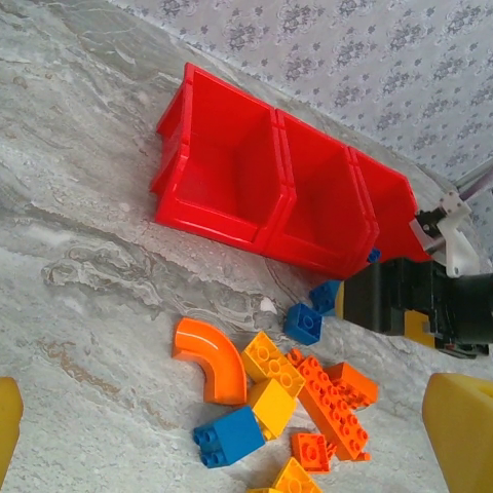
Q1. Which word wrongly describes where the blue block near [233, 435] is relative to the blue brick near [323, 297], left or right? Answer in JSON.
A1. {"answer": "right"}

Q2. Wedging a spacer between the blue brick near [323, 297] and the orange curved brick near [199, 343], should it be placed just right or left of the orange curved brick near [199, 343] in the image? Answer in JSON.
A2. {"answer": "right"}

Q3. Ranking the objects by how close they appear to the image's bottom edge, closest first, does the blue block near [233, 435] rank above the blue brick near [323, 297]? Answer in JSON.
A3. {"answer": "yes"}

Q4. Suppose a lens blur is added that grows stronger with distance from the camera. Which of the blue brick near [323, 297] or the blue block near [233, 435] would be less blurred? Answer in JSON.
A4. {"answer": "the blue block"}

